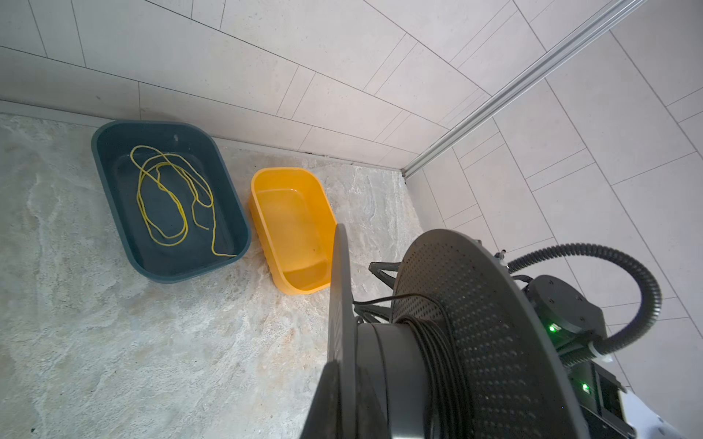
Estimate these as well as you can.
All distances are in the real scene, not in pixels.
A straight line from the spot at 134,377 to the spot at 328,53 would be 56 cm long.
From the viewpoint of this photo, the spot at 81,394 is 29 cm away.
The camera's distance to the spot at 88,100 comes out to 40 cm.
From the camera's viewpoint, the closer of the spot at 328,53 and the spot at 134,377 is the spot at 134,377.
